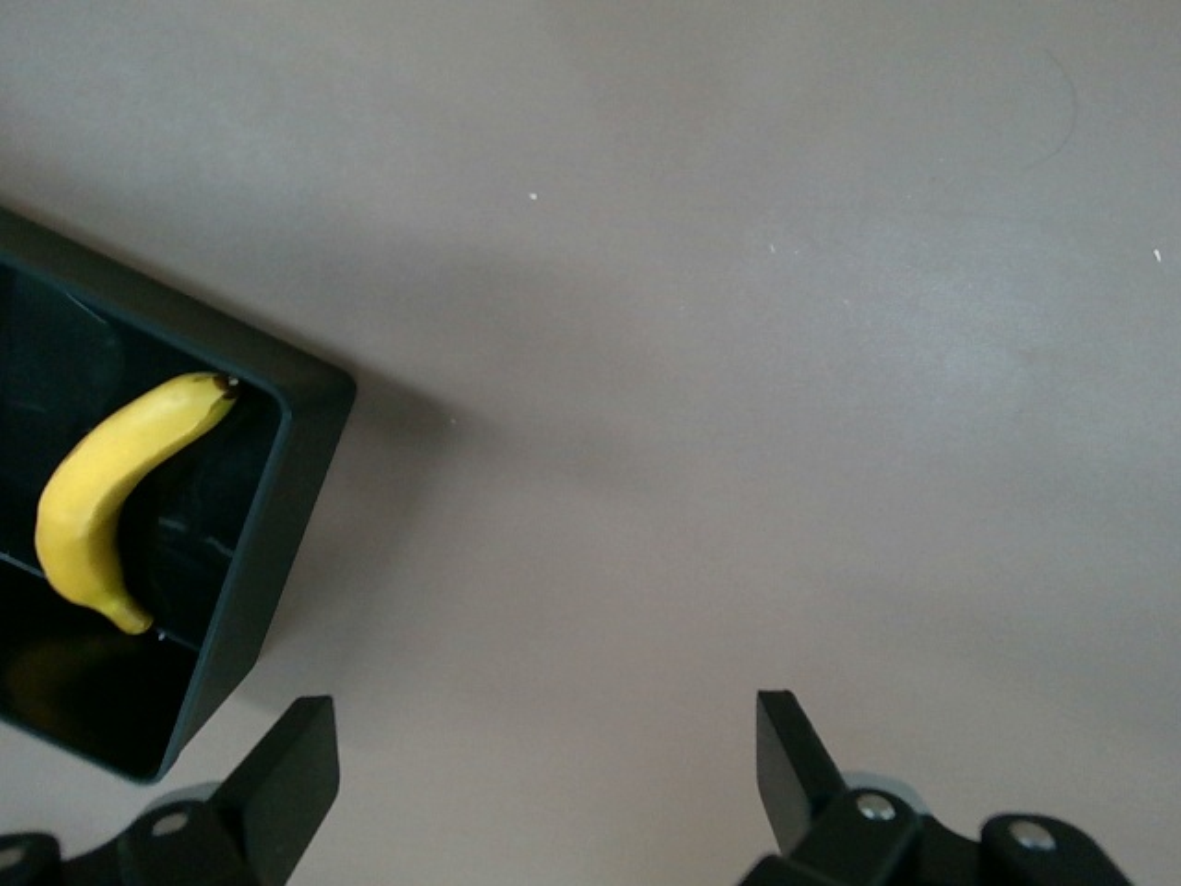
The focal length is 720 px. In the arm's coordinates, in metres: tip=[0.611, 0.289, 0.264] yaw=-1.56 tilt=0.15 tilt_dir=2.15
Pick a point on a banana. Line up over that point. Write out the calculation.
Banana: at (83, 497)
Where the gripper would land: (629, 458)
Error right in the picture ≈ -0.315 m
Error up in the picture ≈ -0.015 m
Picture right, in the arm's axes = (cos(yaw), sin(yaw)) = (cos(-1.56), sin(-1.56)) = (0.011, -1.000)
Picture up, in the arm's axes = (-sin(yaw), cos(yaw)) = (1.000, 0.011)
Move = error right · picture right + error up · picture up = -0.315 · (0.011, -1.000) + (-0.015) · (1.000, 0.011) = (-0.018, 0.315) m
New position = tip + move = (0.611, 0.289) + (-0.018, 0.315) = (0.593, 0.604) m
Length of the move = √((-0.018)² + 0.315²) = 0.316 m
Lined up before moving (within 0.02 m)? 0.316 ≥ 0.02, so no
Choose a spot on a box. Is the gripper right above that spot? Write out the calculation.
Box: at (93, 333)
Where the gripper would land: (629, 458)
Error right in the picture ≈ -0.324 m
Error up in the picture ≈ 0.079 m
Picture right, in the arm's axes = (cos(yaw), sin(yaw)) = (cos(-1.56), sin(-1.56)) = (0.011, -1.000)
Picture up, in the arm's axes = (-sin(yaw), cos(yaw)) = (1.000, 0.011)
Move = error right · picture right + error up · picture up = -0.324 · (0.011, -1.000) + 0.079 · (1.000, 0.011) = (0.075, 0.325) m
New position = tip + move = (0.611, 0.289) + (0.075, 0.325) = (0.686, 0.614) m
Length of the move = √(0.075² + 0.325²) = 0.334 m
Lined up (within 0.02 m)? 0.334 ≥ 0.02, so no
